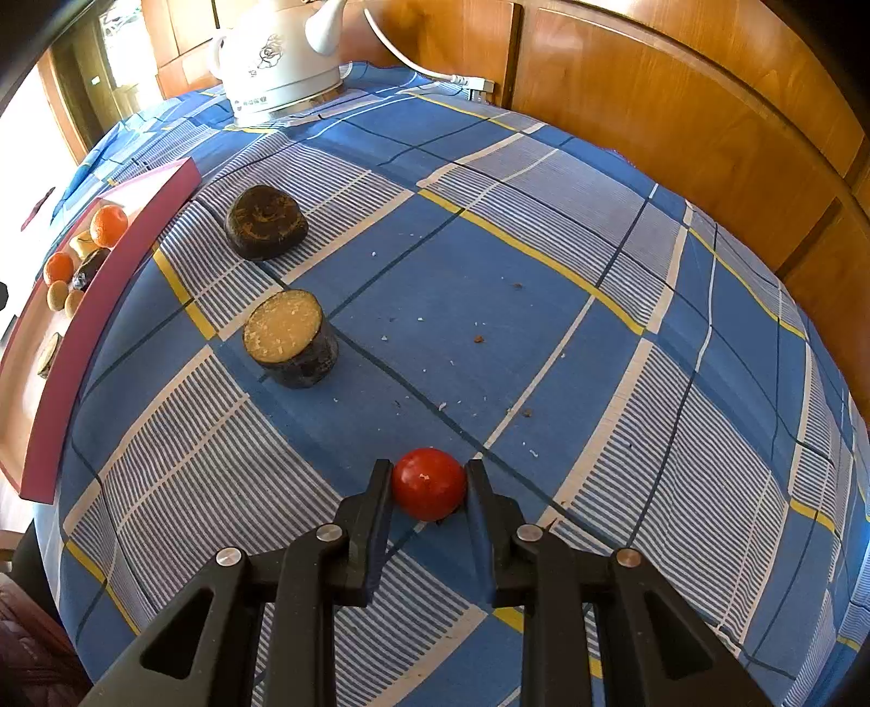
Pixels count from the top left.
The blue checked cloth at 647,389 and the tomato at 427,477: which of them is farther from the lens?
The blue checked cloth
